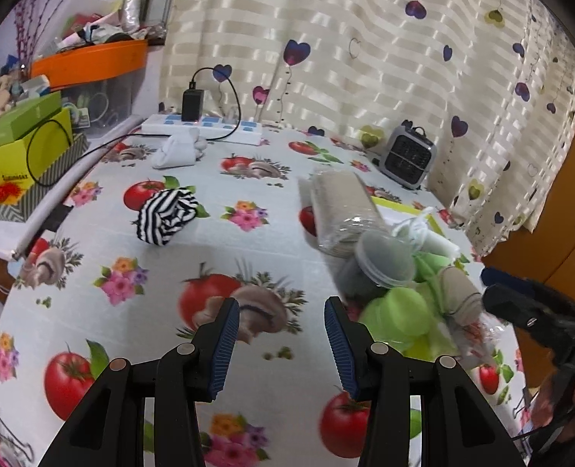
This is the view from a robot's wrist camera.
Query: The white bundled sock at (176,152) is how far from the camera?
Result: 12.1 inches
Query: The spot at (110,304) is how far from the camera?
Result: 6.5 inches
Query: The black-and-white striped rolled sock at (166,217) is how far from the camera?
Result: 8.7 inches
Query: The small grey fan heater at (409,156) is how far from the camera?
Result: 18.8 inches
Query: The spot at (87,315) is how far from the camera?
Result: 5.8 inches
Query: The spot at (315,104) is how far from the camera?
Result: 20.4 inches
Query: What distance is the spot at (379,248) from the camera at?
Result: 8.8 inches
